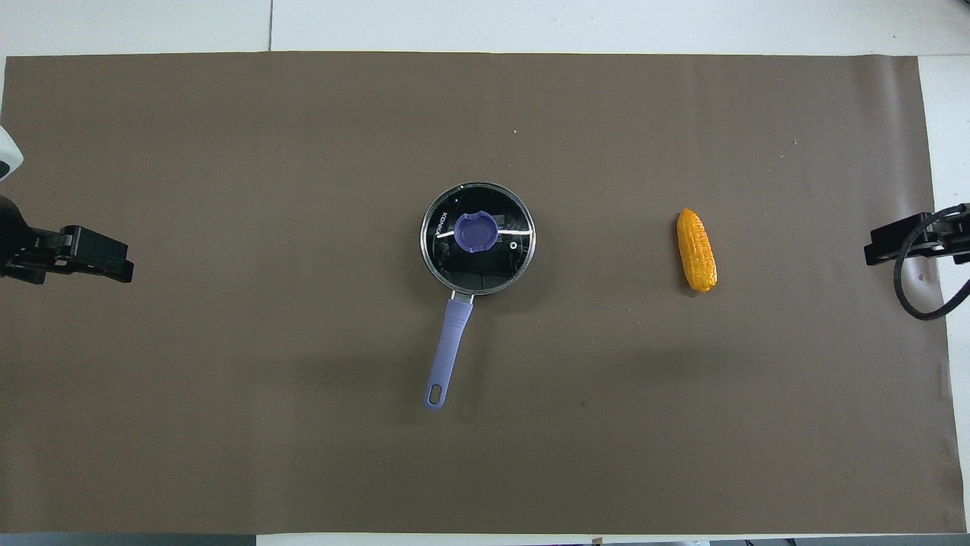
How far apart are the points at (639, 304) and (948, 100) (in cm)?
64.1
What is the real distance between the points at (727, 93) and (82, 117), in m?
1.10
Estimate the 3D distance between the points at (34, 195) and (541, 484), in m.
0.97
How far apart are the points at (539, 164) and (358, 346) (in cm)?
42.8
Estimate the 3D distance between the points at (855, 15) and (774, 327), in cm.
57.8
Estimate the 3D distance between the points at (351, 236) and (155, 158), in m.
0.36
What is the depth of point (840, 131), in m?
0.88
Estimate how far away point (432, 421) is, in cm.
83.3
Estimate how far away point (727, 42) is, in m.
0.90
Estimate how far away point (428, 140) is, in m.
0.88
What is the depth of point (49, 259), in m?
0.45
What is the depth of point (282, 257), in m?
0.86
